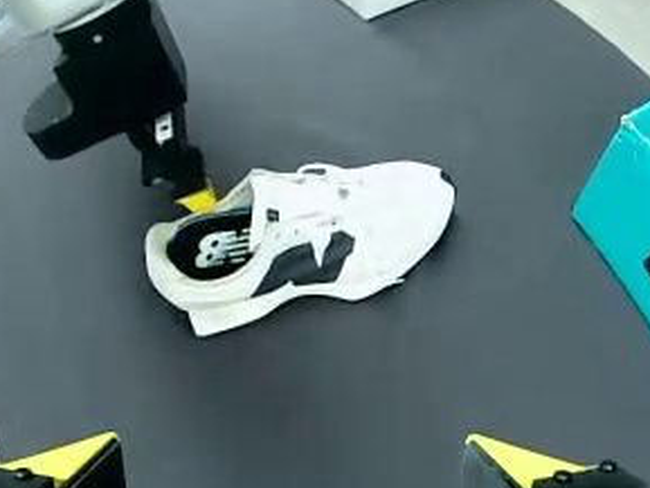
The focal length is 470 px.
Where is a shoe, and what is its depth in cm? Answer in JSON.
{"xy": [316, 230], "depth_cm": 39.2}
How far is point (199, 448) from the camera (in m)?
0.412
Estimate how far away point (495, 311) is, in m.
0.416
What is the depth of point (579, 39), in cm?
53.9
